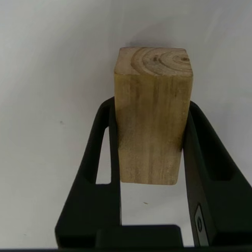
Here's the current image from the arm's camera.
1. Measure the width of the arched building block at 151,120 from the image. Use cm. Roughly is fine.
Just about 3 cm.
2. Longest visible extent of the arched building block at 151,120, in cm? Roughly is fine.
around 7 cm
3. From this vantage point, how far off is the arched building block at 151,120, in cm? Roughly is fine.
The arched building block at 151,120 sits about 10 cm away.
